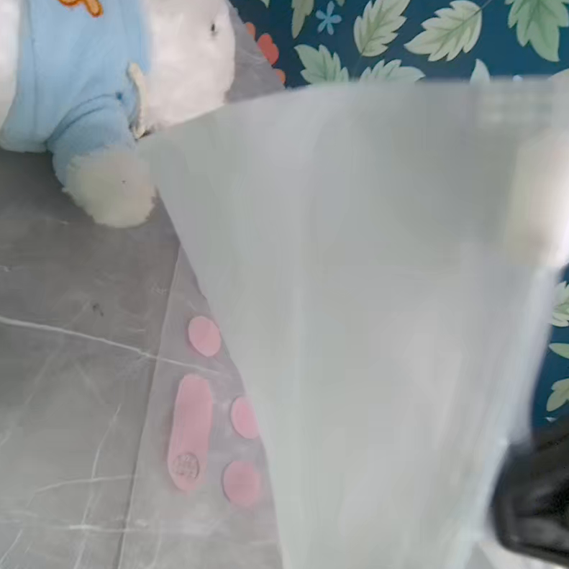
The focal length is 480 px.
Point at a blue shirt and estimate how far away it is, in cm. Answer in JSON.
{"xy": [72, 114], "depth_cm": 26.2}
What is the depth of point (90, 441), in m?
0.25
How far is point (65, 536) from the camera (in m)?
0.23
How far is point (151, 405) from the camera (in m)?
0.28
